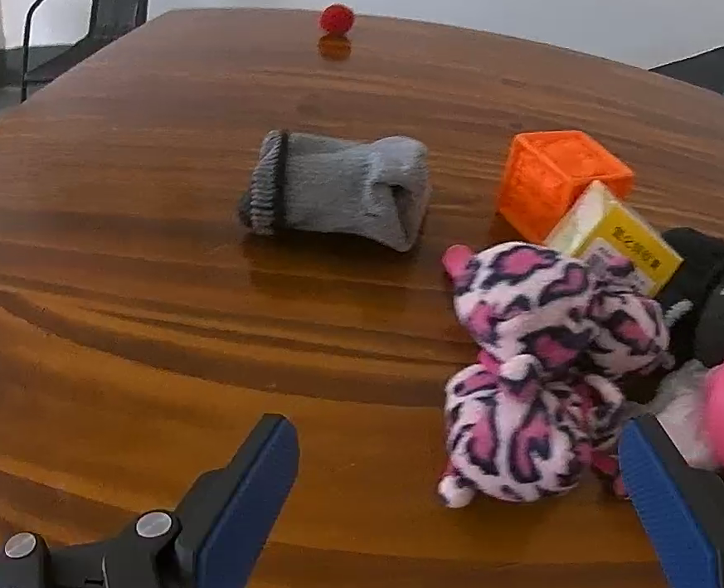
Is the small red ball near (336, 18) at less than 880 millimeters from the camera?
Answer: Yes.
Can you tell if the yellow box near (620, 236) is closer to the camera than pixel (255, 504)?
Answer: No.
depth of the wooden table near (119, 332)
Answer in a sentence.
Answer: I'd estimate 218 millimeters.
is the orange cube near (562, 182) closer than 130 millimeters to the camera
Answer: No.
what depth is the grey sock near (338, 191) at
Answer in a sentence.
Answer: I'd estimate 240 millimeters.
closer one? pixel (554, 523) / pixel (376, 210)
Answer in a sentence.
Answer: Pixel (554, 523) sits closer.
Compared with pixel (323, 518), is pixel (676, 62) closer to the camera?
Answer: No.
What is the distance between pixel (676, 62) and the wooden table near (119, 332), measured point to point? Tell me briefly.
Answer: About 2009 millimeters.
